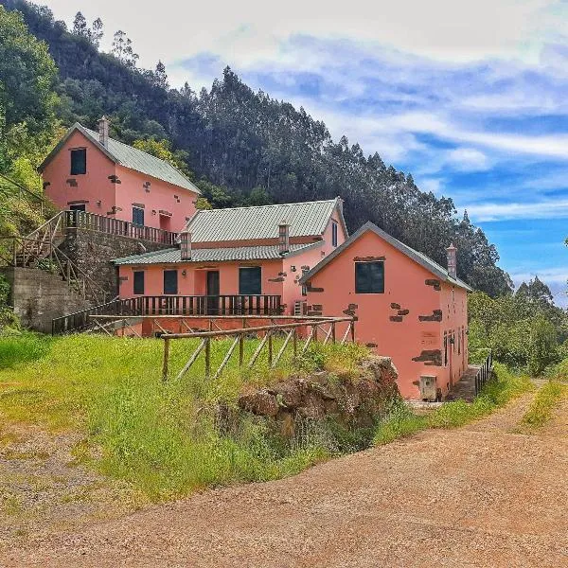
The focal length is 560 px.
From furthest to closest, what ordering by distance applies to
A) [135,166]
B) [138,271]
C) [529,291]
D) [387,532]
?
[529,291] → [135,166] → [138,271] → [387,532]

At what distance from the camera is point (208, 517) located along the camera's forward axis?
20.6 feet

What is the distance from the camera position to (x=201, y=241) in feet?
107

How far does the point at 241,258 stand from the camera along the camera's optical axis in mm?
27141

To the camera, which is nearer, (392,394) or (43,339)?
(392,394)

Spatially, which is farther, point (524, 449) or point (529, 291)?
point (529, 291)

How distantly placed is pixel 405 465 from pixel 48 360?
9.75 metres

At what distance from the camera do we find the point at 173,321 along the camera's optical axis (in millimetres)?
26281

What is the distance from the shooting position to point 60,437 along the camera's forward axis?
27.6 feet

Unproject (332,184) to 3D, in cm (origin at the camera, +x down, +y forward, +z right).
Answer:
(-1329, 7506, 649)

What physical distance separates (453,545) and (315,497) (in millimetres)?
2030

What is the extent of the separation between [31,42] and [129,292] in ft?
62.1

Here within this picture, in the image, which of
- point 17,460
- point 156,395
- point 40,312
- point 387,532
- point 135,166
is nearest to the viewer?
point 387,532

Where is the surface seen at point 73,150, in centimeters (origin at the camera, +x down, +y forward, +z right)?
(-810, 3412, -1274)

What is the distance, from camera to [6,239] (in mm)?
23156

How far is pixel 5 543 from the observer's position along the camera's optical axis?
5.36 metres

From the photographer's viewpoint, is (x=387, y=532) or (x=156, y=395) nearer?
(x=387, y=532)

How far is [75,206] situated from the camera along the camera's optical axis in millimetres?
33469

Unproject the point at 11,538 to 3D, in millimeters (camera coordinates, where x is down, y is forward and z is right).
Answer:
(2473, 5488, -2647)

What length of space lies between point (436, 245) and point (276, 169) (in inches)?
933

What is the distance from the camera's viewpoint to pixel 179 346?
1505 cm

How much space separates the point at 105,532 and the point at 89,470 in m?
1.72

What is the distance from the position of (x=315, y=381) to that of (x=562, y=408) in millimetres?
9392
